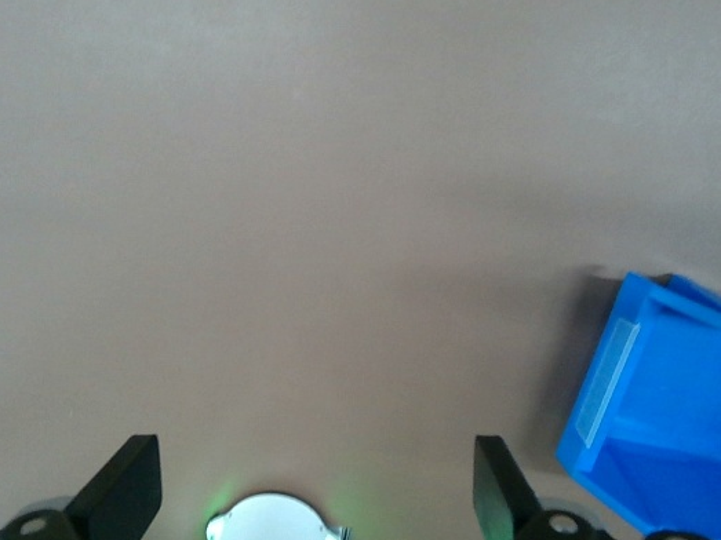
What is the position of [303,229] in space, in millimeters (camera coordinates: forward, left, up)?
(613, 65, 47)

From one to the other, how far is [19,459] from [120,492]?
770 millimetres

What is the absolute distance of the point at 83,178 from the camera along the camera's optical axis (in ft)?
1.995

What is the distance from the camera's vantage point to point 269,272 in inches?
24.83

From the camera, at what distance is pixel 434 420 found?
680 millimetres

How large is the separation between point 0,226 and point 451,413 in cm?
59.7

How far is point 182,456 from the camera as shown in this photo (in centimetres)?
71.7

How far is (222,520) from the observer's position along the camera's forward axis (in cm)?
73.2

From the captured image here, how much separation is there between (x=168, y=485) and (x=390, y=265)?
0.443 metres

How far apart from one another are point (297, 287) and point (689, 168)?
1.480ft

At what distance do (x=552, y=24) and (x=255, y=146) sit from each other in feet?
1.089

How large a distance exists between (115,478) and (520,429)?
631 millimetres

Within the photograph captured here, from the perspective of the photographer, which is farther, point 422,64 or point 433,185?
point 433,185

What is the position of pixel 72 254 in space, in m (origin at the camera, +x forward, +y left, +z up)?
(0.636, 0.348, 0.019)

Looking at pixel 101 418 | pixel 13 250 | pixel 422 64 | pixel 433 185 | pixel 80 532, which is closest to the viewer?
pixel 80 532

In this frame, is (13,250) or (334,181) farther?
(13,250)

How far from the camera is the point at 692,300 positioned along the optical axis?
0.515 meters

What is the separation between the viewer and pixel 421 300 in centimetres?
63.2

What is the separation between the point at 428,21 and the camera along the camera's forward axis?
542 mm

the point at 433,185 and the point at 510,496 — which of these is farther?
the point at 433,185

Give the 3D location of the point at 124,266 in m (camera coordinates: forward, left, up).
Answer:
(0.638, 0.285, 0.004)

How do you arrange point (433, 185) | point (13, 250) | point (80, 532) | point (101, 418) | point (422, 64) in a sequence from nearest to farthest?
point (80, 532) → point (422, 64) → point (433, 185) → point (13, 250) → point (101, 418)

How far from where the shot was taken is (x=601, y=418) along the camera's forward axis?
0.585 meters
